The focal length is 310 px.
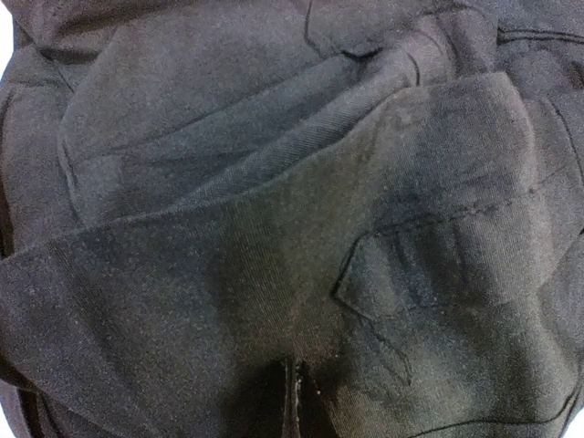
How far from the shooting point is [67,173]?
97 millimetres

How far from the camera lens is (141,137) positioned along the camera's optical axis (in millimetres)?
102

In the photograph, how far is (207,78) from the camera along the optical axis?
0.108 m

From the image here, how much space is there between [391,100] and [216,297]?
0.090 m

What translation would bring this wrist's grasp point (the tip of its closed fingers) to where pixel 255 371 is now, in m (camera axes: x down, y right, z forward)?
(-0.003, -0.011, -0.003)

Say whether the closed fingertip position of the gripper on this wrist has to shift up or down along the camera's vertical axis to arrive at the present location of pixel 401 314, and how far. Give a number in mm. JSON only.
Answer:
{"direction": "up", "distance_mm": 19}

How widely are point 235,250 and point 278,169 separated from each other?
2.9 cm

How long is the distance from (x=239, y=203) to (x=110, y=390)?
0.080 metres

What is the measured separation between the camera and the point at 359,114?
4.01 inches

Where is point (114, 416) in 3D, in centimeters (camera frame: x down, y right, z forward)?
(7.0, -6.1, 8.0)

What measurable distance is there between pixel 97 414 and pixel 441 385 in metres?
0.122

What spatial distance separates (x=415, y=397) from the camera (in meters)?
0.089

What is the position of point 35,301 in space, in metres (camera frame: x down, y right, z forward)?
(0.031, -0.091, 0.083)

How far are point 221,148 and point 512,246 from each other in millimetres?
108

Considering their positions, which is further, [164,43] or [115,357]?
[164,43]

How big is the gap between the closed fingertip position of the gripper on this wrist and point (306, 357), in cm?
0.9

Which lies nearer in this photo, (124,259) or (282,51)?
(124,259)

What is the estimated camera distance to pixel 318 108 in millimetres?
106

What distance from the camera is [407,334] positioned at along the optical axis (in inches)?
3.71

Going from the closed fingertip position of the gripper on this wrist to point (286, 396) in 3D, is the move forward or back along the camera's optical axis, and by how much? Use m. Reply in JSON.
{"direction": "back", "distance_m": 0.022}

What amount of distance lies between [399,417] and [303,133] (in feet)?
0.337

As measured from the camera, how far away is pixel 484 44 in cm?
11.4

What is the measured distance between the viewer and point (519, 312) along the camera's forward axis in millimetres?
87

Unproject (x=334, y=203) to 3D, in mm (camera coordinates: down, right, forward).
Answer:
(-4, 14, 98)

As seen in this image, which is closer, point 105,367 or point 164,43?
point 105,367
